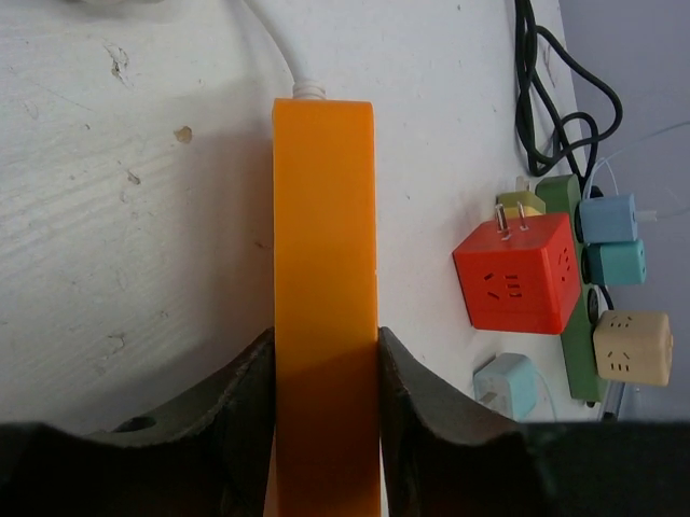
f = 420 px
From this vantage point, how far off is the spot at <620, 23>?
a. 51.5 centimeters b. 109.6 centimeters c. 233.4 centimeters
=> a. 51.5 centimeters
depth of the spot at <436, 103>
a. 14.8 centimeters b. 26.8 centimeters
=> b. 26.8 centimeters
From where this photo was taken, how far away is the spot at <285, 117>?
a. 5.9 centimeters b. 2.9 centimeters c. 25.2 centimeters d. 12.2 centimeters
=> d. 12.2 centimeters
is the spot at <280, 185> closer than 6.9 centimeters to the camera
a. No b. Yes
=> a. No
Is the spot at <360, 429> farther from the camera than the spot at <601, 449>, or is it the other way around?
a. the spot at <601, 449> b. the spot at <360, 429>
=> b. the spot at <360, 429>
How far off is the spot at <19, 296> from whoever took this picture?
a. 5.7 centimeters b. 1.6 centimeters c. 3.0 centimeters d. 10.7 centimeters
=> d. 10.7 centimeters
